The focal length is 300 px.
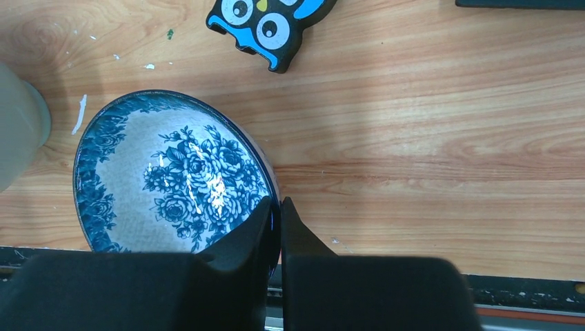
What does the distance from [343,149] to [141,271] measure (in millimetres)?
151

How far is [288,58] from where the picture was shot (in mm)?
160

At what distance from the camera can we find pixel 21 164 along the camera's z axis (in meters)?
0.19

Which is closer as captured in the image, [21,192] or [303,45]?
[303,45]

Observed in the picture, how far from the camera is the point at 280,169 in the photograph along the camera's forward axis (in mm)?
186

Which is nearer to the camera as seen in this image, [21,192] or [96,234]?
[96,234]

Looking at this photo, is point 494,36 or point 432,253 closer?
point 494,36

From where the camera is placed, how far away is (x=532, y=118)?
0.483ft

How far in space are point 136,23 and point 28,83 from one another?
9.6 centimetres

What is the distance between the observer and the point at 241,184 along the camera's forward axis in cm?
17.4

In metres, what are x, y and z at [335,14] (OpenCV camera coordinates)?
(0.025, -0.080, 0.158)

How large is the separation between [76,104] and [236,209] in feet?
0.48

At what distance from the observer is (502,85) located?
0.15m

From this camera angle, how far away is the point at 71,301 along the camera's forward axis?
0.100ft

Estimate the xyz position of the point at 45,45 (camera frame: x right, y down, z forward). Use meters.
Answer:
(-0.172, -0.083, 0.207)

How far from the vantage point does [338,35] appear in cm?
16.1

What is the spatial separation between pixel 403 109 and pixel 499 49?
52 millimetres
